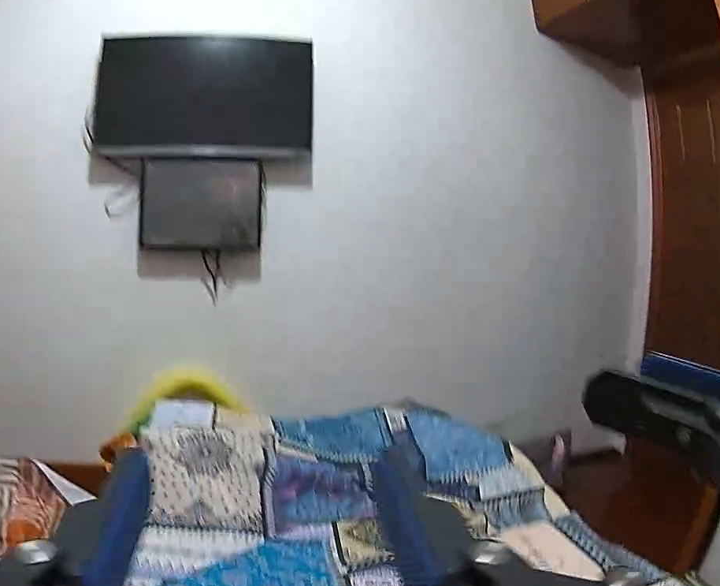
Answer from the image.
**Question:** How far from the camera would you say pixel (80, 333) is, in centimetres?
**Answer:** 145.2cm

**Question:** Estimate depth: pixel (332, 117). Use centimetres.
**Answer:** 166.9cm

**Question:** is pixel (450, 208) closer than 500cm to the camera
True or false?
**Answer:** true

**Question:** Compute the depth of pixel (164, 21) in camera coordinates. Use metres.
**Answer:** 1.448m

